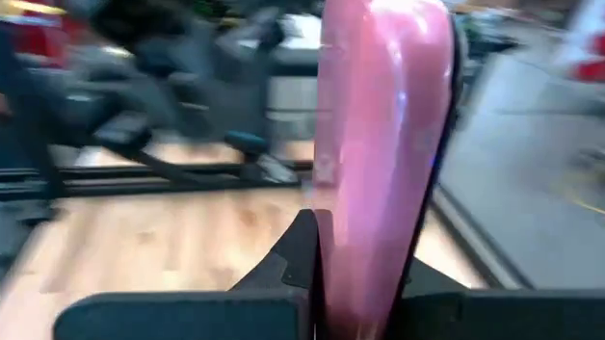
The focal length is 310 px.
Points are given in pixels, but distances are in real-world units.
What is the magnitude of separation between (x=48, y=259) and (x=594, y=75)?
4.669 metres

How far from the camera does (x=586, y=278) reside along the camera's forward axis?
5.524ft

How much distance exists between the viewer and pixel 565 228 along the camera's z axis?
2019 mm

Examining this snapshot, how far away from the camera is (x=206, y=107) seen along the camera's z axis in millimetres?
265

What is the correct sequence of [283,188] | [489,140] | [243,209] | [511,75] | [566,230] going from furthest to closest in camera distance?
[511,75] > [489,140] > [566,230] > [283,188] > [243,209]

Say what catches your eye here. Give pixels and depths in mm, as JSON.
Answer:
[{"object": "pink phone", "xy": [380, 163], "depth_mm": 58}]

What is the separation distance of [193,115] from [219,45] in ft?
0.201

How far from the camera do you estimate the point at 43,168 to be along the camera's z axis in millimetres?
565

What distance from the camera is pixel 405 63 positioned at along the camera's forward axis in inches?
2.01

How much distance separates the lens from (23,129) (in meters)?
0.514

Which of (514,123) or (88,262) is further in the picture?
(514,123)

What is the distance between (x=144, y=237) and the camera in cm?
54.4

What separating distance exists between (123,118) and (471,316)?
12.05 inches

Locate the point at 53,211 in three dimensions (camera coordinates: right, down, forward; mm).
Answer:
(-460, 77, 571)

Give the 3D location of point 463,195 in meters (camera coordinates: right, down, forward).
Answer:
(1.141, 0.177, 2.219)

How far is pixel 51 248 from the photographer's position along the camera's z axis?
1.657ft

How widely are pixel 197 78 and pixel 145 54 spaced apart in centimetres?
4.3

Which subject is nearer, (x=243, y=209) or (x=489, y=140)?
(x=243, y=209)
